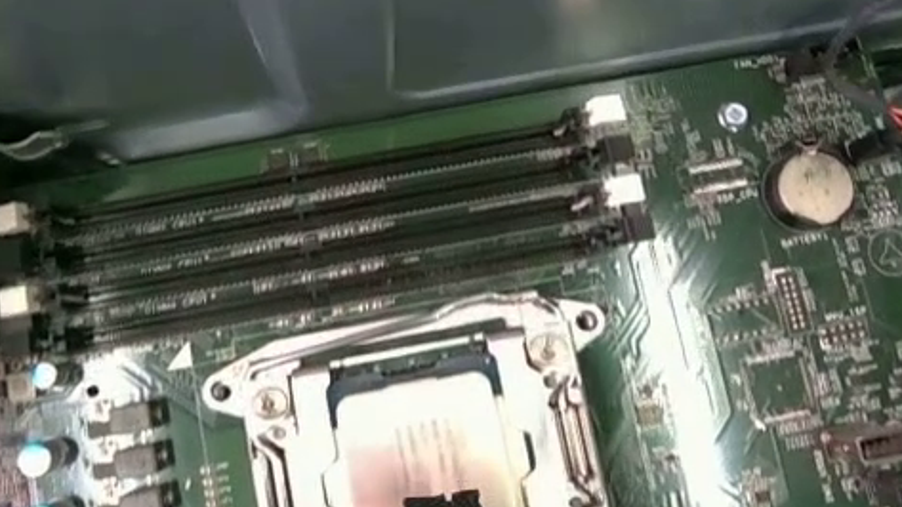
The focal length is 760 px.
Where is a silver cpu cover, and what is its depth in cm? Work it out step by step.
Pixel: (451, 399)
Opposite edges: (259, 505), (591, 432)
Apparent size = √((591 - 259)² + (505 - 432)²) = 340 px
Real size ≈ 8.2 cm
Depth = focal length × real size / apparent size = 760 × 8.2 / 340 = 18.3 cm
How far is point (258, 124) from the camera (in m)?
0.198
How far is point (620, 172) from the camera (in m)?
0.185
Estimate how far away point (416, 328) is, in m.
0.190
